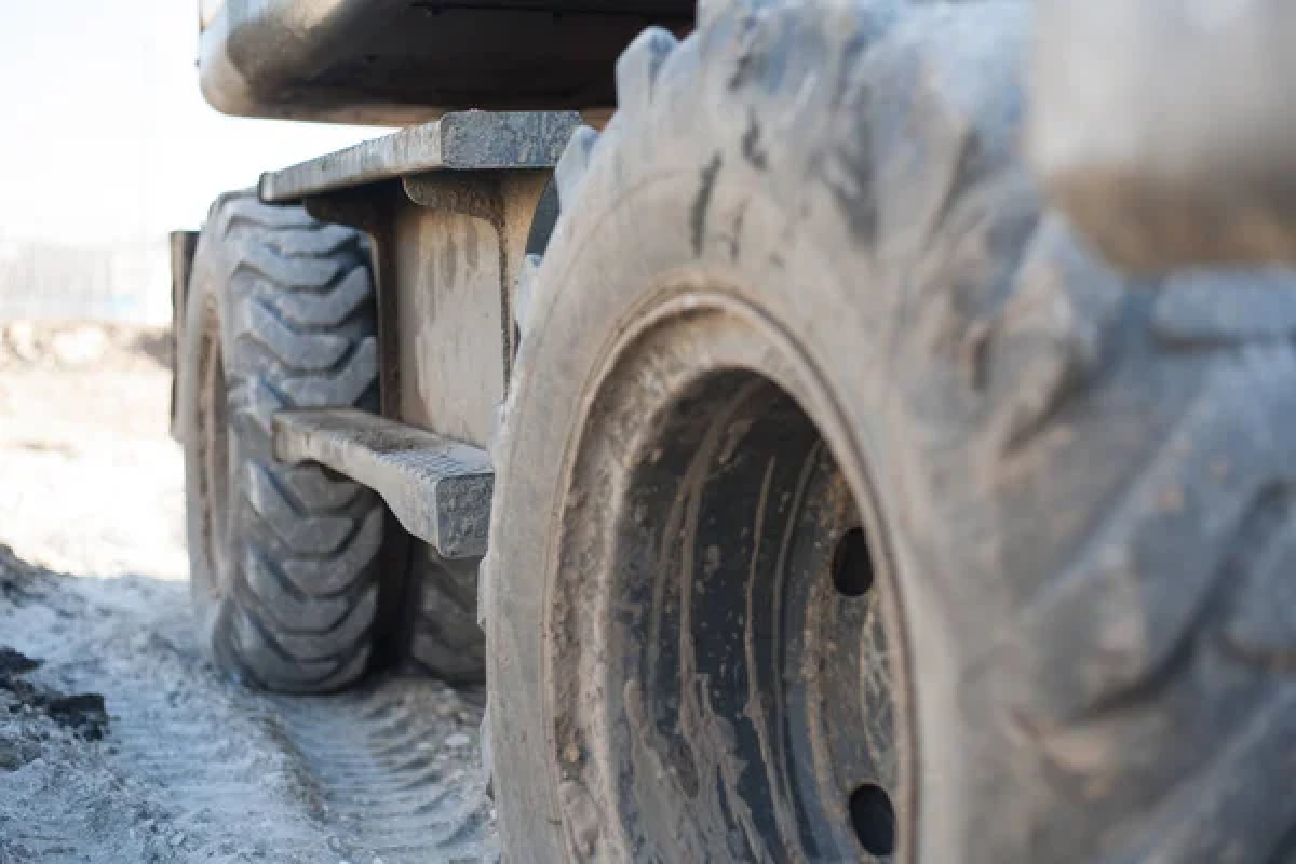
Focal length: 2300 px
Q: What does the large truck tire seen at (x=232, y=469) measure lengthwise (feet)?
A: I'd say 3.4 ft.
Q: Please tell me the depth of the metal step seen at (x=400, y=471) as seen from the camera. Report lengths in feet.
A: Estimated at 12.6 ft.
